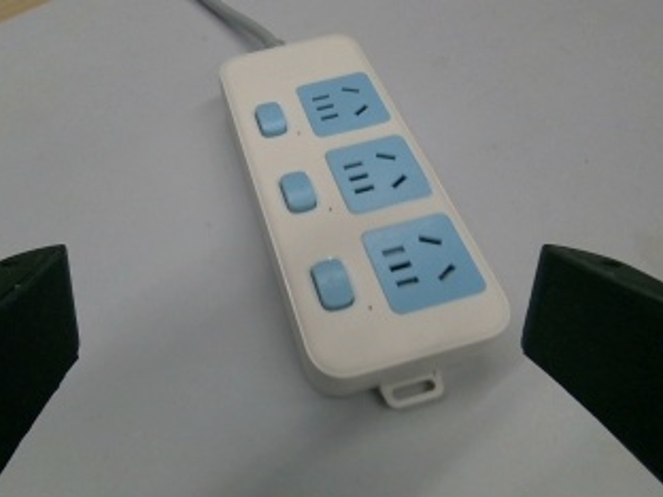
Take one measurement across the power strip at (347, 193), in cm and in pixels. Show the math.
Actual size ≈ 7.0 cm
Endpoints: (263, 219), (432, 169)
Size in pixels = √((432 − 263)² + (219 − 169)²) = 176 px
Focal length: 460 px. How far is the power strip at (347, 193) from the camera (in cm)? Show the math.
Depth = focal length × actual size / size in pixels = 460 × 7.0 / 176 = 18.3 cm
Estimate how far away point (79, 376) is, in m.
0.18
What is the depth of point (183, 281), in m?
0.20
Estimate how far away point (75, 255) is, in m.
0.21
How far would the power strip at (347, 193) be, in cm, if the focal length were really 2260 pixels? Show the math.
Depth = focal length × actual size / size in pixels = 2260 × 7.0 / 176 = 89.9 cm
